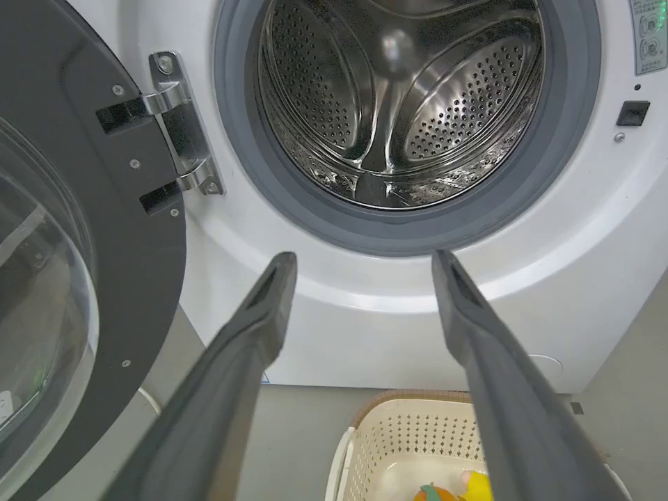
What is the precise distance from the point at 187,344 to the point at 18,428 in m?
0.464

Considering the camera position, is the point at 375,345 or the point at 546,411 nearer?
the point at 546,411

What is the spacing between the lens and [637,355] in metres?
0.573

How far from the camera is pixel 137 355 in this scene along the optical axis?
36.0 cm

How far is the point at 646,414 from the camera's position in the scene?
49.7 cm

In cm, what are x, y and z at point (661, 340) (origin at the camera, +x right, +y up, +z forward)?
(63.7, -17.9, 58.4)

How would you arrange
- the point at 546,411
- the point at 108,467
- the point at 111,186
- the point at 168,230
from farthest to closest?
1. the point at 108,467
2. the point at 168,230
3. the point at 111,186
4. the point at 546,411

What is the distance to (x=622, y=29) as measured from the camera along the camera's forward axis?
0.227m

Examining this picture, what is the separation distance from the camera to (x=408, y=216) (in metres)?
0.448

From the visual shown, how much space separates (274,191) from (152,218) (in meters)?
0.117

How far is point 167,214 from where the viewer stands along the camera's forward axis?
1.099ft

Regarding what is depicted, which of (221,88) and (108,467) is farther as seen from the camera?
(108,467)

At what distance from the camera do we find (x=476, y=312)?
78 millimetres

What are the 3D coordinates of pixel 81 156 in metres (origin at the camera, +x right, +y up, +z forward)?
(-0.188, 0.070, 0.266)

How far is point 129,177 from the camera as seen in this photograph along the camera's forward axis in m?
0.298

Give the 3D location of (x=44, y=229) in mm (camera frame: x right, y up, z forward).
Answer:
(-207, 15, 258)

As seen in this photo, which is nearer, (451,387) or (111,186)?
(111,186)

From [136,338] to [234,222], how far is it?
154mm

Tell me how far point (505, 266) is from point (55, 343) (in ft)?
1.443

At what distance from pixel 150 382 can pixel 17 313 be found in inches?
18.52

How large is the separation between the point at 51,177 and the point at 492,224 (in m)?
0.390

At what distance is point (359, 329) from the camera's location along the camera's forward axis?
0.479m

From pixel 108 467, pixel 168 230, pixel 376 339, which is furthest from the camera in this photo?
pixel 108 467
